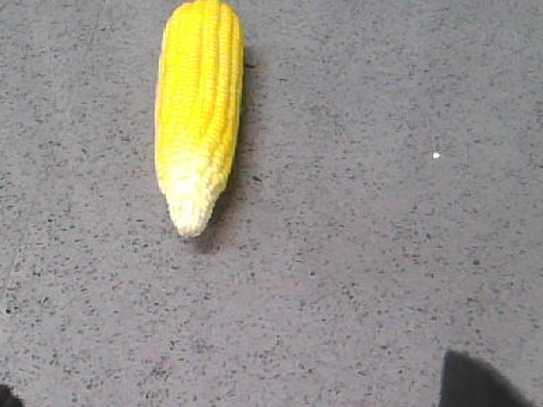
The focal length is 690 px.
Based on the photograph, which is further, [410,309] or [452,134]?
[452,134]

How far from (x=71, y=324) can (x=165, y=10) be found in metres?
0.28

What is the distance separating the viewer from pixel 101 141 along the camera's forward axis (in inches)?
16.36

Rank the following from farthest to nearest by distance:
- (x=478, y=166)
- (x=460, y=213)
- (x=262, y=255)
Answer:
(x=478, y=166) → (x=460, y=213) → (x=262, y=255)

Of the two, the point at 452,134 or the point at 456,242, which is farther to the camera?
the point at 452,134

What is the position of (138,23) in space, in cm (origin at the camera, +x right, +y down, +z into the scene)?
(-9.6, -13.0, 50.5)

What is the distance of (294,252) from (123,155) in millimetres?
123

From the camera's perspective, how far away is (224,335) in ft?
1.06

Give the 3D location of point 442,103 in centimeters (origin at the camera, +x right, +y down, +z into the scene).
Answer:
(10.6, -6.2, 44.7)

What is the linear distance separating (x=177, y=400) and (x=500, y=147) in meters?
0.24

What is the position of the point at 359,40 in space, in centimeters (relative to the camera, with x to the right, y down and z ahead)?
(6.0, -11.3, 49.4)

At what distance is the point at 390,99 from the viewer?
449 millimetres

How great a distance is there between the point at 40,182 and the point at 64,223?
36 millimetres

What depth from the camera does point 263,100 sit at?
0.45 metres

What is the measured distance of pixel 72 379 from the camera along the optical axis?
30.4 centimetres

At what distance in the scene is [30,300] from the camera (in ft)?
1.09

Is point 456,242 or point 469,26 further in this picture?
point 469,26

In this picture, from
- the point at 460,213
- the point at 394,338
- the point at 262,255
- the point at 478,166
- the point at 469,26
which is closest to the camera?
the point at 394,338

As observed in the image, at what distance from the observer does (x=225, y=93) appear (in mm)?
388

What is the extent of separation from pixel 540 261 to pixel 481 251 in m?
0.03

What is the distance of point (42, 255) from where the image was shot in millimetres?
353

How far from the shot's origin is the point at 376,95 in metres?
0.45
